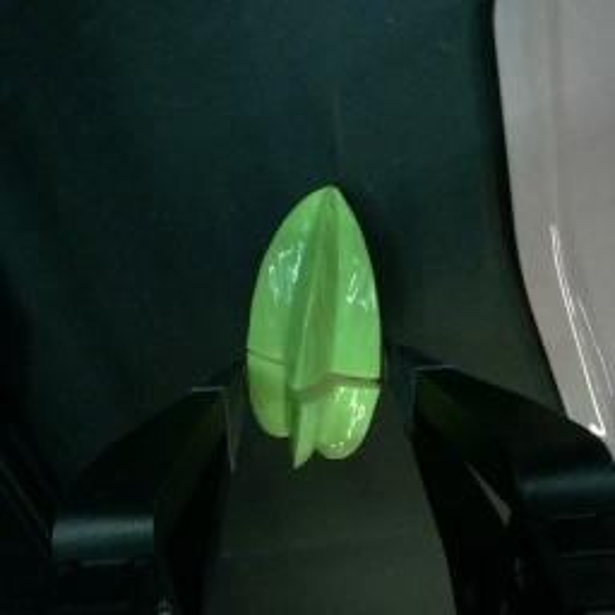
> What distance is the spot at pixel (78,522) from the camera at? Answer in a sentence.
That's 6.9 cm.
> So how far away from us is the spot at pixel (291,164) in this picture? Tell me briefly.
Maybe 13.8 cm.
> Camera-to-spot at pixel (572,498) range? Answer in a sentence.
That's 7.2 cm.
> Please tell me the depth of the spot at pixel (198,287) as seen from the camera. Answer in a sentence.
It's about 16.6 cm away.
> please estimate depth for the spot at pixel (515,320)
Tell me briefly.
13.7 cm, roughly.
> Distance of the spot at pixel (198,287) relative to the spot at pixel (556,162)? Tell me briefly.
13.8 cm or so.
